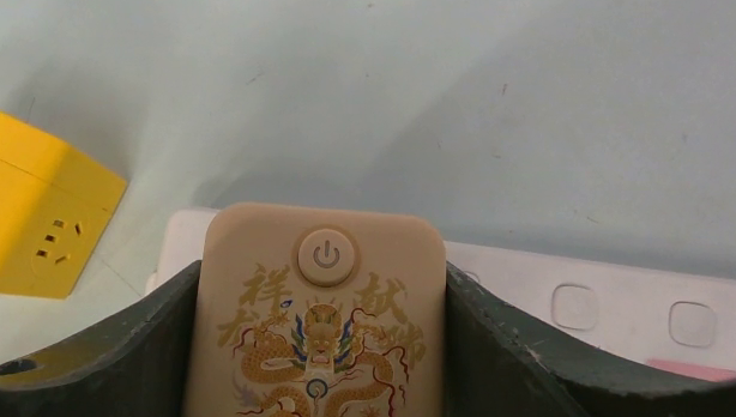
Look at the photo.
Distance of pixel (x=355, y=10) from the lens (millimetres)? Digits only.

252

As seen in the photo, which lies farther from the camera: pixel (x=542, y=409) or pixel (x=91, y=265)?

pixel (x=91, y=265)

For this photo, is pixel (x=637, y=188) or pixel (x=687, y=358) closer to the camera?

pixel (x=687, y=358)

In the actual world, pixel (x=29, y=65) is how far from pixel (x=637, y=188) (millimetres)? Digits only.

291

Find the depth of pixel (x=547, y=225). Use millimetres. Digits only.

232

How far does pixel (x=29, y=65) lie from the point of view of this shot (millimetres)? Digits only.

238

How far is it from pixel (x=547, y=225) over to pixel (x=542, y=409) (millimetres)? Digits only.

170

